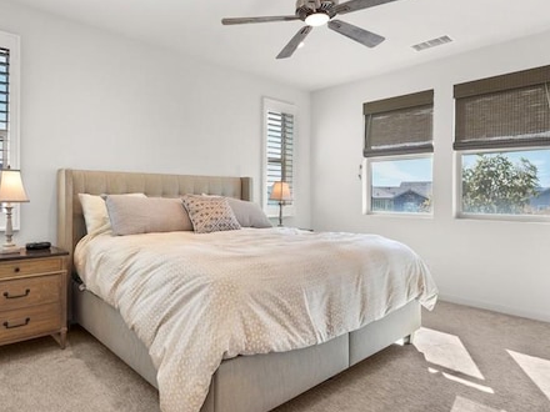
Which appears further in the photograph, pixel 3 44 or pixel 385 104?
pixel 385 104

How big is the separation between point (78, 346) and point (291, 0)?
10.4 ft

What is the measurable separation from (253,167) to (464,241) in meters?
2.53

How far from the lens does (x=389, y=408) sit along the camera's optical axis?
214cm

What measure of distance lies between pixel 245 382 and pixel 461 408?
1260mm

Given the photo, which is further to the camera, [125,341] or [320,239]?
[320,239]

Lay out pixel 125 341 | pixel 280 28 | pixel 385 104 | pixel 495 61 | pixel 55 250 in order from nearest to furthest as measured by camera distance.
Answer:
pixel 125 341 → pixel 55 250 → pixel 280 28 → pixel 495 61 → pixel 385 104

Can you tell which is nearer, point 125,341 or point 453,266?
point 125,341

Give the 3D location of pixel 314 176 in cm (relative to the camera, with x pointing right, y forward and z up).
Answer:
(56, 562, 45)

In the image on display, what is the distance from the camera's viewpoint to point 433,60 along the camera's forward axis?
4409 mm

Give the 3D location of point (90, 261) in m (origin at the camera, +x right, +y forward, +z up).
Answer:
(-1.37, 2.60, -0.41)

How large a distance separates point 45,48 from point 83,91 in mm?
450

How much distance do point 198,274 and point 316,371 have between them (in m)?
0.90

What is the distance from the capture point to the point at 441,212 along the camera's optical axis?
4.45 metres

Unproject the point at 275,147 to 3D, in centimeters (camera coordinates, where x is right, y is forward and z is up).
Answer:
(-1, 515, 82)

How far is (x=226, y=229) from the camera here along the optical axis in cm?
327

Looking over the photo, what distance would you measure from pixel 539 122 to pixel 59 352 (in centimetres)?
466

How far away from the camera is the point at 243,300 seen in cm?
166

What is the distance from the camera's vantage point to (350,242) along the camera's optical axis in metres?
2.66

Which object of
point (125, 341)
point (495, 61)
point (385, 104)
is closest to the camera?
point (125, 341)

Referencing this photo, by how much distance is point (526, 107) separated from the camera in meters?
3.91

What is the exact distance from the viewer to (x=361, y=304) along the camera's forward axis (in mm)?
2318

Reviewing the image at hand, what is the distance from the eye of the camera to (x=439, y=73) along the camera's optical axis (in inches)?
173
